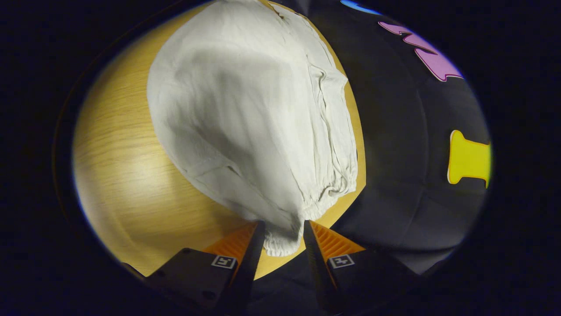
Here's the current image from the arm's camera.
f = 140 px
Input: Give the depth of the point at (x=337, y=206) relative to the camera.
Output: 10 in
Input: Tell me the distance from the camera to the point at (x=388, y=226).
Output: 13 in
Input: depth of the point at (x=357, y=95)
Output: 16 in
Input: depth of the point at (x=355, y=220)
Output: 16 in
Input: What's the depth of the point at (x=371, y=183) in this frame?
Output: 16 in
Input: Tell me the distance from the viewpoint to the point at (x=372, y=143).
Output: 16 in
Input: camera to the point at (x=351, y=108) distance pls
Output: 14 in
Input: Find the distance between the point at (x=357, y=95) and the point at (x=388, y=226).
Output: 21 in
